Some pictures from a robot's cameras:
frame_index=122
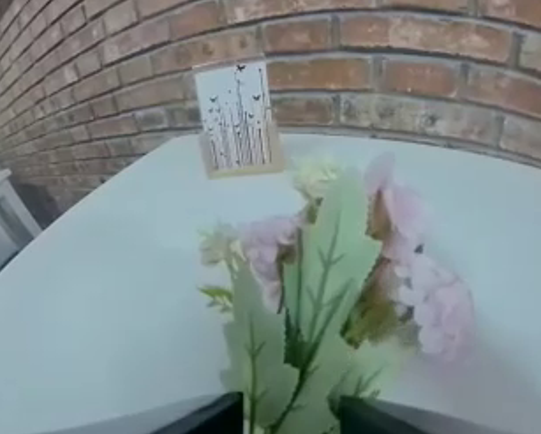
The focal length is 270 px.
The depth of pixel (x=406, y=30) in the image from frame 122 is 30.1cm.
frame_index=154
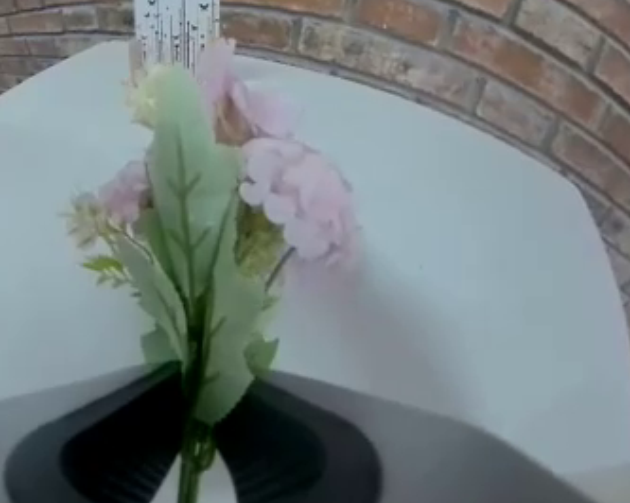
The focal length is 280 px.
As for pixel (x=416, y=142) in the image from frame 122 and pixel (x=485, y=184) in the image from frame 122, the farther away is pixel (x=416, y=142) in the image from frame 122.
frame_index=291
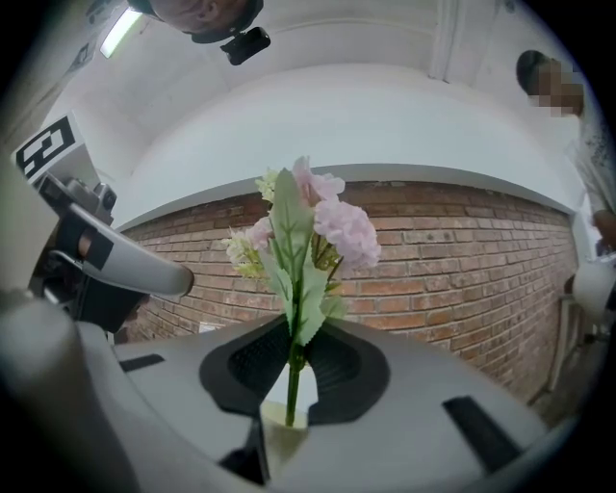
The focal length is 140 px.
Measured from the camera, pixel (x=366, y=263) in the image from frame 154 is 19.7cm away.
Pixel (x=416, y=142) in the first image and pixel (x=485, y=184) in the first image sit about 13.2cm from each other.
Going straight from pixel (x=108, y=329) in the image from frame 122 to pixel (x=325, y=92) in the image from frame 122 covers 41.3cm.
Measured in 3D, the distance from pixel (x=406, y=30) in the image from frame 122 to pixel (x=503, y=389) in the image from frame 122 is 40.3cm.
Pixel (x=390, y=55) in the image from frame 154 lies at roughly 32.4cm from the camera.
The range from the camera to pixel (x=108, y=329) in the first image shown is 18.8cm.
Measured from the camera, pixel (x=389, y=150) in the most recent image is 41.5cm away.
